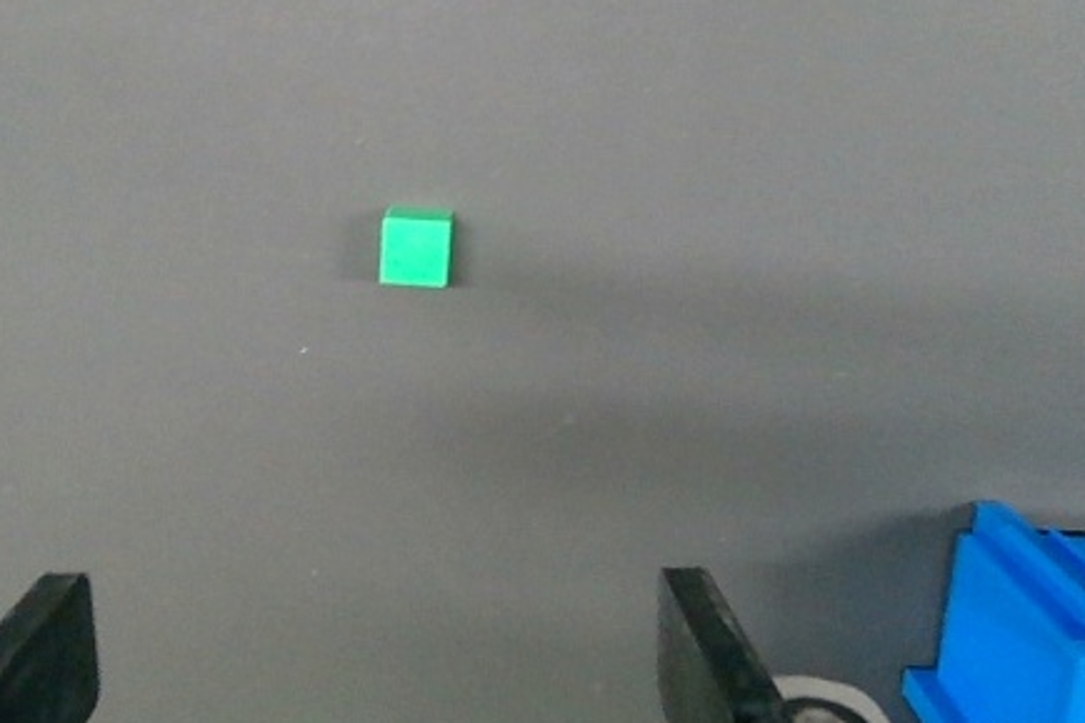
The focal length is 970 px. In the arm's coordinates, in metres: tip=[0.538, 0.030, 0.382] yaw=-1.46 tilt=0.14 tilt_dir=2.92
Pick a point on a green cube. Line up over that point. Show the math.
Green cube: pixel (418, 233)
Spot straight below the gripper: (451, 239)
Error right in the image ≈ -0.018 m
Error up in the image ≈ 0.003 m
Image right, in the arm's axes = (cos(yaw), sin(yaw)) = (cos(-1.46), sin(-1.46)) = (0.111, -0.994)
Image up, in the arm's axes = (-sin(yaw), cos(yaw)) = (0.994, 0.111)
Move = error right * image right + error up * image up = -0.018 * (0.111, -0.994) + 0.003 * (0.994, 0.111) = (0.001, 0.018) m
Goal = tip + move = (0.538, 0.030) + (0.001, 0.018) = (0.539, 0.048) m
Length of the move = sqrt(0.001^2 + 0.018^2) = 0.018 m
Lined up before moving (within 0.02 m)? 0.018 < 0.02, so yes
